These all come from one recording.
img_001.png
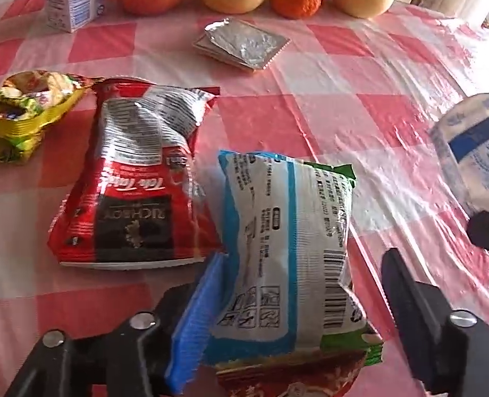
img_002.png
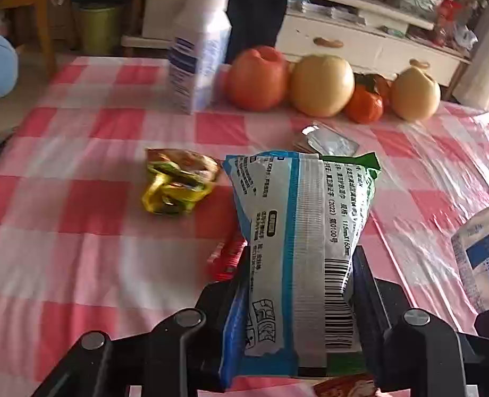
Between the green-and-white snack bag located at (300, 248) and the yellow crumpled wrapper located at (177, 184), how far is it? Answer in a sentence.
The direct distance between the yellow crumpled wrapper located at (177, 184) and the green-and-white snack bag located at (300, 248) works out to 15.9 centimeters.
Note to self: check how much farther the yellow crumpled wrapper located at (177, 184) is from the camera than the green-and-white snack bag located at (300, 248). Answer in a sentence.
From the viewpoint, the yellow crumpled wrapper located at (177, 184) is farther than the green-and-white snack bag located at (300, 248) by approximately 14.1 centimeters.
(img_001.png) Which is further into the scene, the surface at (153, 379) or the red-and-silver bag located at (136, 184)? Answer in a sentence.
Ranking the surface at (153, 379) and the red-and-silver bag located at (136, 184) by depth, the farther comes out as the red-and-silver bag located at (136, 184).
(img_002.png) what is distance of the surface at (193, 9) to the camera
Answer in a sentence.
The camera sees the surface at (193, 9) at a depth of 28.1 centimeters.
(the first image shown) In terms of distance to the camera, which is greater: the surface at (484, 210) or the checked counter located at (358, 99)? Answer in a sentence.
Out of the surface at (484, 210) and the checked counter located at (358, 99), the one further from the camera is the checked counter located at (358, 99).
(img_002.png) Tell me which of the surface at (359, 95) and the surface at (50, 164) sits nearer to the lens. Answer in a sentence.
In the depth comparison of the surface at (359, 95) and the surface at (50, 164), the closer one is the surface at (50, 164).
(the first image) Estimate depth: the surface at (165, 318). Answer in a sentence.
Relative to the camera, the surface at (165, 318) sits at a depth of 8.3 centimeters.
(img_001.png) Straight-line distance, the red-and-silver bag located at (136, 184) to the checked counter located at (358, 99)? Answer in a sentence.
A string stretched from the red-and-silver bag located at (136, 184) to the checked counter located at (358, 99) would measure 18.1 centimeters.
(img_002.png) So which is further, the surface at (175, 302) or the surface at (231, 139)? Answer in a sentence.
Comparing the surface at (175, 302) with the surface at (231, 139), the object at greater depth is the surface at (231, 139).
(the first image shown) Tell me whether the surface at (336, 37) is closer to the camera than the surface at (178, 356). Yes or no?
No.
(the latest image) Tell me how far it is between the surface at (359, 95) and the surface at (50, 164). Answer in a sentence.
The direct distance between the surface at (359, 95) and the surface at (50, 164) works out to 36.5 centimeters.
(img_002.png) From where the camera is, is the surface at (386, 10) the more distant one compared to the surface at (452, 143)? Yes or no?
Yes.
